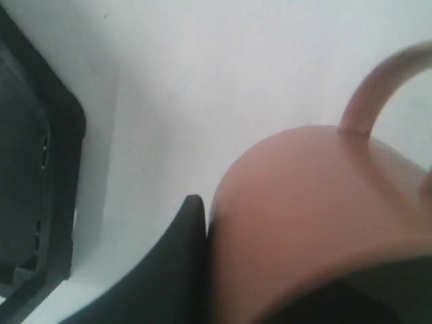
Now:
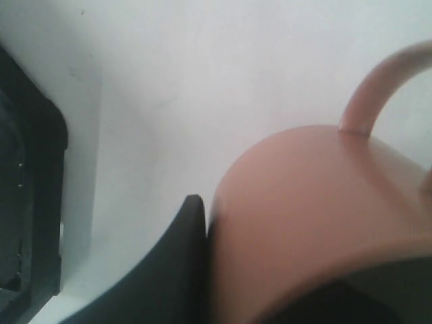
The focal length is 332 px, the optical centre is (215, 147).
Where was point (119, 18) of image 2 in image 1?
[137, 21]
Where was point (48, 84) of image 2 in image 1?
[70, 79]
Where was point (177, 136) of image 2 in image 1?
[187, 127]
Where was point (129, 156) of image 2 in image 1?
[142, 146]
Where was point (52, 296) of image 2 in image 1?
[63, 280]
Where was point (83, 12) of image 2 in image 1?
[105, 15]
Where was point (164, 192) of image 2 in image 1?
[173, 179]
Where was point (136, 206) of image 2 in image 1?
[146, 192]
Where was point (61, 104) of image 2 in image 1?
[80, 97]
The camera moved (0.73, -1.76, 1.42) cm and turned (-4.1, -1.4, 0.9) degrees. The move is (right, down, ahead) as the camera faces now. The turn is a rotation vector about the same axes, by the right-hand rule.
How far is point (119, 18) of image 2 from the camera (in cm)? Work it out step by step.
Match in image 1: (137, 21)
Lens distortion: small
Corrected for the turn = (137, 21) rotated by (4.1, 1.4, -0.9) degrees = (141, -5)
Shift in y = -5 − 18 = -23 px
Pixels from centre = -5 − 147 = -152 px
Depth = (focal length × move down − pixels from centre × move ahead) / shift = (332 × (-1.76) − (-152) × 1.42) / (-23) = (-584.32 − (-215.84)) / (-23) = -368.48 / (-23) = 16.0 cm
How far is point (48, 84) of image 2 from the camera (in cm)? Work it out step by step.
Match in image 1: (70, 79)
Lens distortion: small
Corrected for the turn = (70, 79) rotated by (4.1, 1.4, -0.9) degrees = (76, 57)
Shift in x = 76 − 48 = 28 px
Pixels from centre = 76 − 215 = -139 px
Depth = (focal length × move right − pixels from centre × move ahead) / shift = (332 × 0.73 − (-139) × 1.42) / 28 = (242.36 − (-197.38)) / 28 = 439.74 / 28 = 15.7 cm
